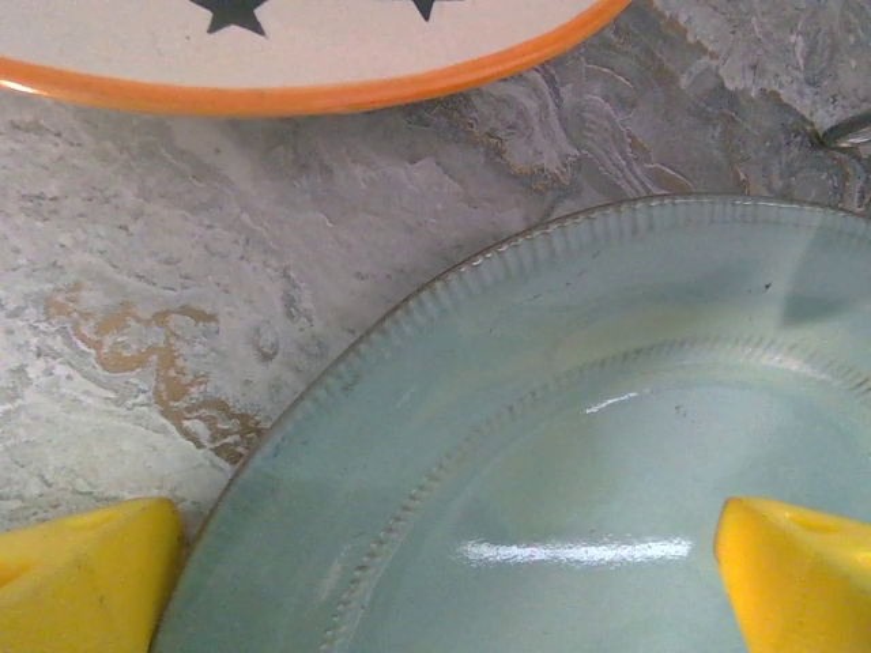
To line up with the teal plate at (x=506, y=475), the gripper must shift right.
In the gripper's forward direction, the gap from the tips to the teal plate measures 1.9 cm.
